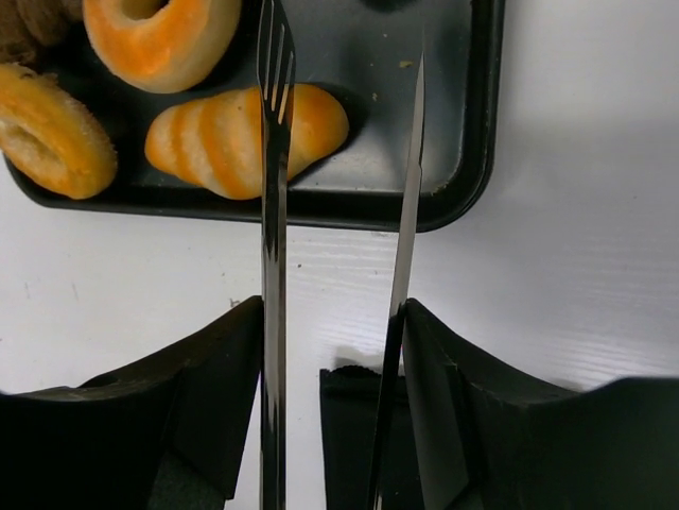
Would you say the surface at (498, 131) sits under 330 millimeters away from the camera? Yes.
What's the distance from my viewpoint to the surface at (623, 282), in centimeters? About 20.5 centimeters.
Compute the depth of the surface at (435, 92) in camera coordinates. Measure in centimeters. About 21.0 centimeters.
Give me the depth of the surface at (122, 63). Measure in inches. About 9.0 inches.
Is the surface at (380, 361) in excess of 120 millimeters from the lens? Yes.
